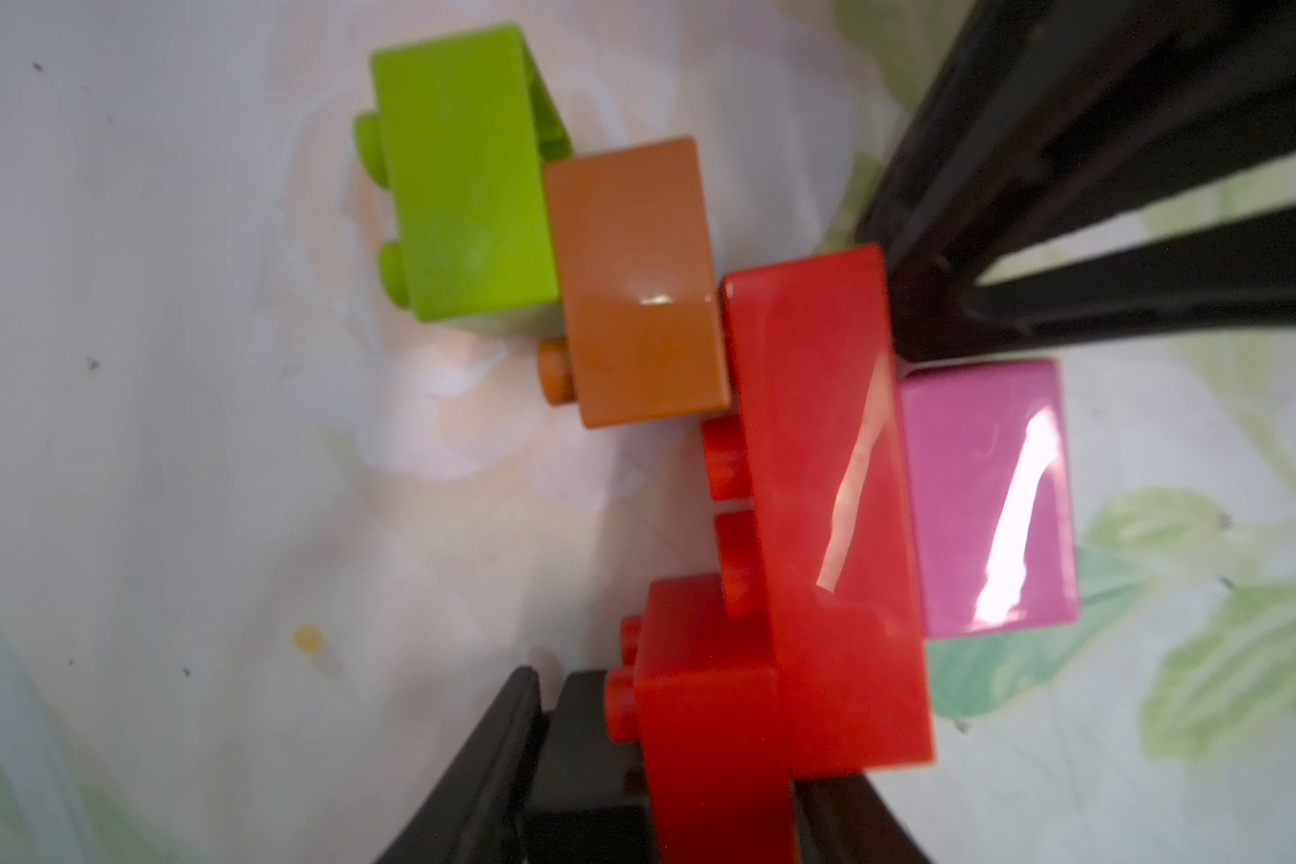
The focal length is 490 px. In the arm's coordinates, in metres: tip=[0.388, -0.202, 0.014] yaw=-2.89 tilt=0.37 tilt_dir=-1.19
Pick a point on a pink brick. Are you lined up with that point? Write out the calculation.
Pink brick: at (986, 497)
Where the gripper would land: (658, 696)
Error right in the image ≈ 0.047 m
Error up in the image ≈ 0.043 m
Image right, in the arm's axes = (cos(yaw), sin(yaw)) = (cos(-2.89), sin(-2.89)) = (-0.969, -0.249)
Image up, in the arm's axes = (-sin(yaw), cos(yaw)) = (0.249, -0.969)
Move = error right * image right + error up * image up = 0.047 * (-0.969, -0.249) + 0.043 * (0.249, -0.969) = (-0.035, -0.053) m
Goal = tip + move = (0.388, -0.202) + (-0.035, -0.053) = (0.353, -0.255) m
Distance to move = sqrt((-0.035)^2 + (-0.053)^2) = 0.064 m
Lined up (within 0.02 m)? 0.064 >= 0.02, so no
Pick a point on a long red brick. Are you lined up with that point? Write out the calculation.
Long red brick: at (828, 602)
Where the gripper would land: (658, 696)
Error right in the image ≈ 0.025 m
Error up in the image ≈ 0.030 m
Image right, in the arm's axes = (cos(yaw), sin(yaw)) = (cos(-2.89), sin(-2.89)) = (-0.969, -0.249)
Image up, in the arm's axes = (-sin(yaw), cos(yaw)) = (0.249, -0.969)
Move = error right * image right + error up * image up = 0.025 * (-0.969, -0.249) + 0.030 * (0.249, -0.969) = (-0.017, -0.035) m
Goal = tip + move = (0.388, -0.202) + (-0.017, -0.035) = (0.371, -0.237) m
Distance to move = sqrt((-0.017)^2 + (-0.035)^2) = 0.039 m
Lined up (within 0.02 m)? 0.039 >= 0.02, so no
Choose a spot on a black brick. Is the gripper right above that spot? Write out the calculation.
Black brick: at (579, 761)
Where the gripper would land: (658, 696)
Error right in the image ≈ -0.011 m
Error up in the image ≈ 0.001 m
Image right, in the arm's axes = (cos(yaw), sin(yaw)) = (cos(-2.89), sin(-2.89)) = (-0.969, -0.249)
Image up, in the arm's axes = (-sin(yaw), cos(yaw)) = (0.249, -0.969)
Move = error right * image right + error up * image up = -0.011 * (-0.969, -0.249) + 0.001 * (0.249, -0.969) = (0.011, 0.002) m
Goal = tip + move = (0.388, -0.202) + (0.011, 0.002) = (0.399, -0.200) m
Distance to move = sqrt(0.011^2 + 0.002^2) = 0.011 m
Lined up (within 0.02 m)? 0.011 < 0.02, so yes
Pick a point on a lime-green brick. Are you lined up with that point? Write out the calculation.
Lime-green brick: at (467, 174)
Where the gripper would land: (658, 696)
Error right in the image ≈ -0.025 m
Error up in the image ≈ 0.085 m
Image right, in the arm's axes = (cos(yaw), sin(yaw)) = (cos(-2.89), sin(-2.89)) = (-0.969, -0.249)
Image up, in the arm's axes = (-sin(yaw), cos(yaw)) = (0.249, -0.969)
Move = error right * image right + error up * image up = -0.025 * (-0.969, -0.249) + 0.085 * (0.249, -0.969) = (0.045, -0.076) m
Goal = tip + move = (0.388, -0.202) + (0.045, -0.076) = (0.433, -0.278) m
Distance to move = sqrt(0.045^2 + (-0.076)^2) = 0.088 m
Lined up (within 0.02 m)? 0.088 >= 0.02, so no
